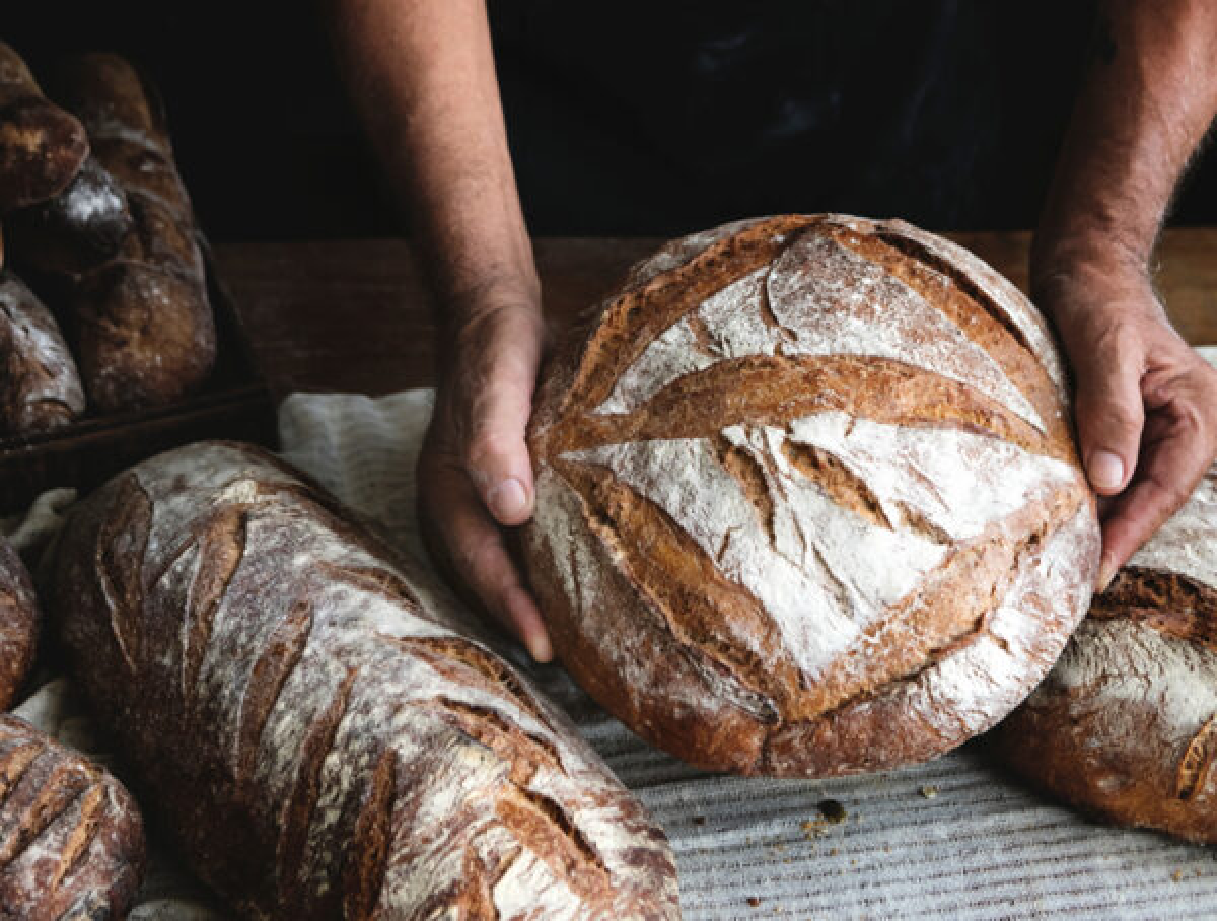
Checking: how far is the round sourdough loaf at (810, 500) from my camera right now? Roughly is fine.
About 0.78 m
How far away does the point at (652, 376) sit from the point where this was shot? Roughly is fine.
About 0.84 m
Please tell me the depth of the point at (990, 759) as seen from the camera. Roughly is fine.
About 0.89 m
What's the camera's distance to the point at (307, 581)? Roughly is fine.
About 0.83 m
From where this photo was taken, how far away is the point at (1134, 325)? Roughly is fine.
About 0.88 m
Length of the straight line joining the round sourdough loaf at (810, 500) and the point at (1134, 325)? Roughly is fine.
About 0.22 m
